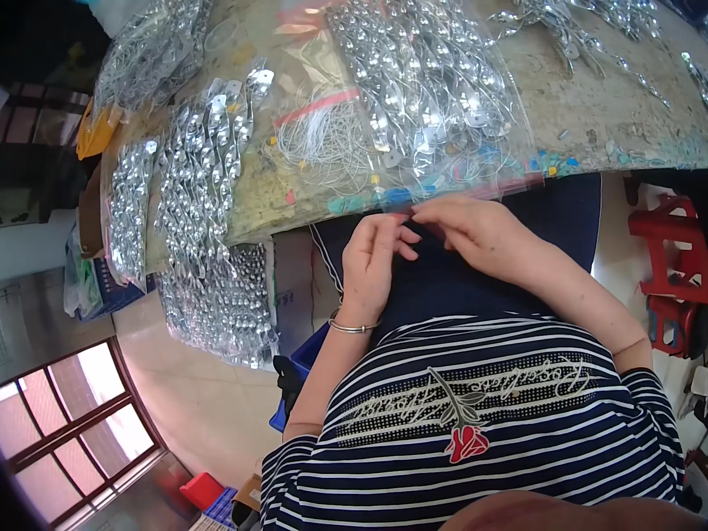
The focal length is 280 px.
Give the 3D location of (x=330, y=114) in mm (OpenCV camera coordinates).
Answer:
(-34, -193, 314)

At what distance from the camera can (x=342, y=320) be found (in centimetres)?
30.9

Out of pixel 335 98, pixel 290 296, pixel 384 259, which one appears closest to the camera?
pixel 384 259

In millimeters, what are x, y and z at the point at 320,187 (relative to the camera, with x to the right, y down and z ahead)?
(-44, -98, 335)

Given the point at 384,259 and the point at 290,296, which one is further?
the point at 290,296

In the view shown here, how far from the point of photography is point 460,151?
278mm

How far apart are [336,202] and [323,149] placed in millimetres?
72

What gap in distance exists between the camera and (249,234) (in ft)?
1.226

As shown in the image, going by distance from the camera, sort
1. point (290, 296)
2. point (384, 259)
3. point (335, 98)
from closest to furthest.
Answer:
point (384, 259)
point (335, 98)
point (290, 296)

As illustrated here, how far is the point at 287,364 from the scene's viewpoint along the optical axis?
0.556 m

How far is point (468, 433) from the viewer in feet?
0.500

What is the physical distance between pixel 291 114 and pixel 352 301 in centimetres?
26.3

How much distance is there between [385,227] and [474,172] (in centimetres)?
12.7

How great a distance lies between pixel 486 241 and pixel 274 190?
27.5cm

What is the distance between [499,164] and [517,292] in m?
0.152

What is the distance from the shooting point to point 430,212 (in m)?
0.263

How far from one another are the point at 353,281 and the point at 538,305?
0.668 ft

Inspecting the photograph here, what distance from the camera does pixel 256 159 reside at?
0.354 m

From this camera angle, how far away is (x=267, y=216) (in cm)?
36.4

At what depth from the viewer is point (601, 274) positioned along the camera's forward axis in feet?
2.368

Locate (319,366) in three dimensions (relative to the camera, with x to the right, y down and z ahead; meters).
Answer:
(-0.044, 0.124, 0.322)
